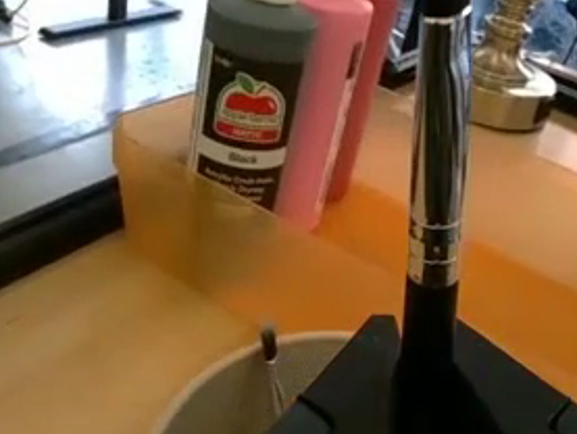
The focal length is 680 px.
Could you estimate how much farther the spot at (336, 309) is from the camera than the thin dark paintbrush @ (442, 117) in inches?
8.4in

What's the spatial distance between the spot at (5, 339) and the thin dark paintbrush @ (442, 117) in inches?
10.4in

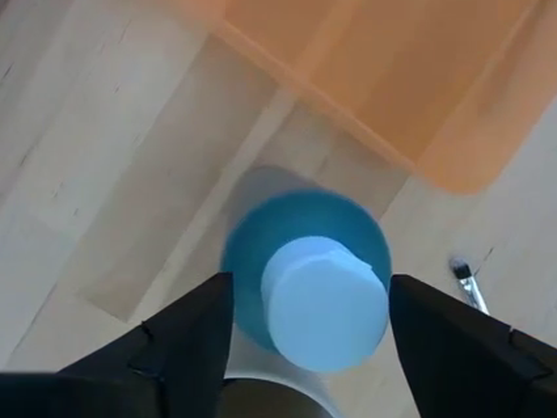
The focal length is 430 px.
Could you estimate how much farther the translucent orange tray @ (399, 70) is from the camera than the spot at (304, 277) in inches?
6.2in

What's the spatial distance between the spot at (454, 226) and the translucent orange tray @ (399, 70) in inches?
3.9in

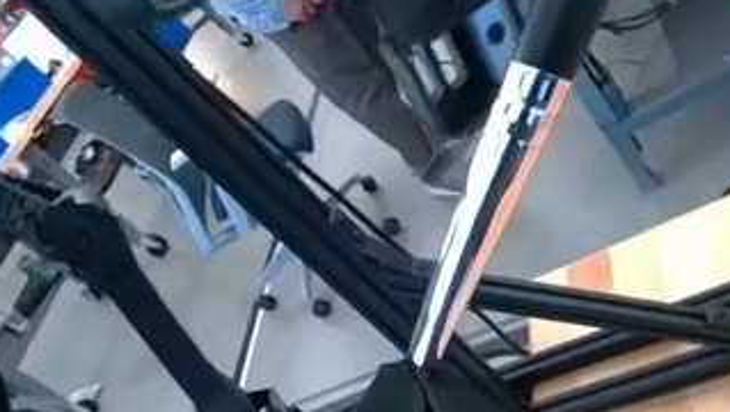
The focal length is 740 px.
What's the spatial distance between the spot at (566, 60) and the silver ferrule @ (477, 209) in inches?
0.8in

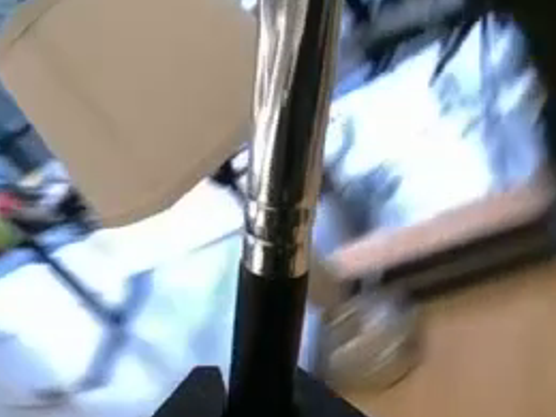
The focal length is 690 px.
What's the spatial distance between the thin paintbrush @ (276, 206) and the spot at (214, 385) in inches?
1.3in

